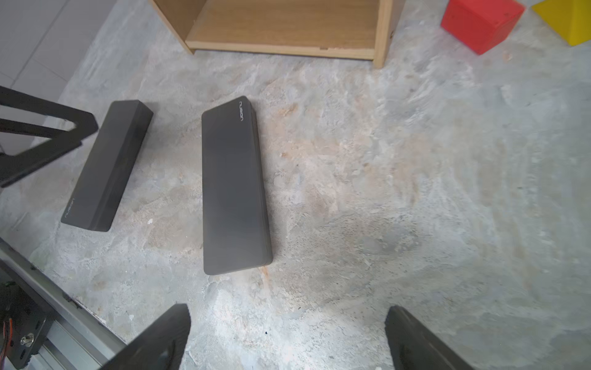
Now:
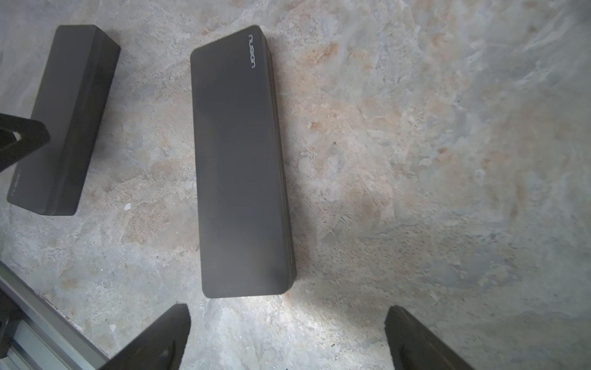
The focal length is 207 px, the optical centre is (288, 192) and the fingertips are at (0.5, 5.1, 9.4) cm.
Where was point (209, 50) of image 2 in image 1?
[214, 111]
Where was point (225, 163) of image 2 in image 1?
[222, 181]
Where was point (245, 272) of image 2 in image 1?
[235, 254]
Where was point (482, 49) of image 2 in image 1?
[384, 103]
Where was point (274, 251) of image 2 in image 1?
[254, 236]
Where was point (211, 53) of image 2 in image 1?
[215, 113]
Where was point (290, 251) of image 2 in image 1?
[268, 240]
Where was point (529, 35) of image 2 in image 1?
[411, 93]
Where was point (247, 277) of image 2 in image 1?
[238, 256]
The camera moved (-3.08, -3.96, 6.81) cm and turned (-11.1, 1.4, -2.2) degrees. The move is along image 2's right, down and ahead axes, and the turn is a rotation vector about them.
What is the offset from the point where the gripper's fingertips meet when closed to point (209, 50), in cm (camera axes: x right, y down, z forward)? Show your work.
In image 1: (214, 111)
Lens distortion: small
Without the rotation = (214, 111) rotated by (11.1, -1.4, 2.2) degrees = (204, 56)
Disparity in y = 56 - 50 = 6 px, too small to triangulate
Depth ≈ 18.4 cm
Right of the camera ≈ -7.0 cm
Down from the camera ≈ -11.8 cm
Offset = (right, down, depth) - fingertips = (-7.0, -11.8, 18.4) - (0.5, 5.1, 9.4) = (-7.5, -16.9, 9.0) cm
Would closing now pinch that exact spot? no
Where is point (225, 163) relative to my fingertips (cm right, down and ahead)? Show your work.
In image 1: (222, 181)
Lens distortion: small
Without the rotation = (222, 181) rotated by (11.1, -1.4, 2.2) degrees = (215, 137)
Disparity in y = 137 - 163 = -26 px
Pixels from centre = 137 - 192 = -55 px
Depth = (focal length * move down - pixels from centre * move ahead) / disparity = (207 * (-3.96) - (-55) * 6.81) / (-26) = (-819.72 - (-374.55)) / (-26) = -445.17 / (-26) = 17.1 cm
Right of the camera ≈ -5.1 cm
Down from the camera ≈ -2.2 cm
Offset = (right, down, depth) - fingertips = (-5.1, -2.2, 17.1) - (0.5, 5.1, 9.4) = (-5.6, -7.3, 7.7) cm
Would closing now pinch that exact spot? no
